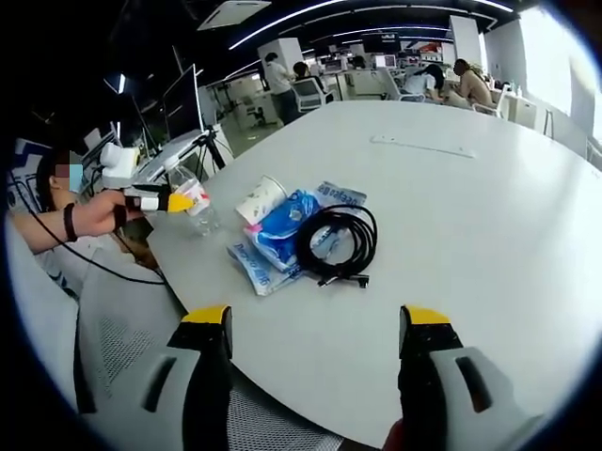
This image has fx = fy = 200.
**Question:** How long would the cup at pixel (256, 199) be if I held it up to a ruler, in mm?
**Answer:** 83

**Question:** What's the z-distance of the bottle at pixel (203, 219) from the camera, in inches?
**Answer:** 13.1

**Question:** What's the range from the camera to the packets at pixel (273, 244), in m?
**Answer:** 0.268

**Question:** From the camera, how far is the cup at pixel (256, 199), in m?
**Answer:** 0.317

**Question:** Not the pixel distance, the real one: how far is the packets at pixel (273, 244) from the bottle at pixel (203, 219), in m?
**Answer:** 0.166

